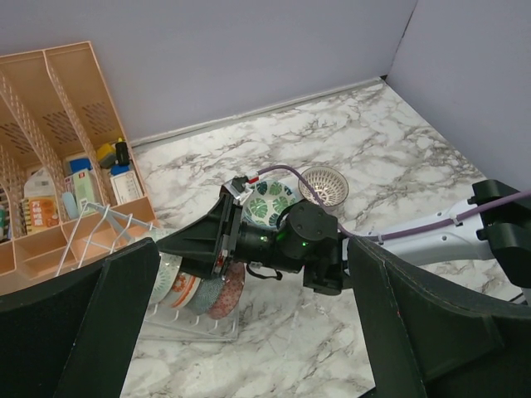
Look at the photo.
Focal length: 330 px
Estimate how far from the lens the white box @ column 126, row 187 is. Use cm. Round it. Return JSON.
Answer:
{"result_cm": 71}
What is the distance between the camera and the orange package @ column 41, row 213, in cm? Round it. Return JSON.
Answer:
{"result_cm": 65}
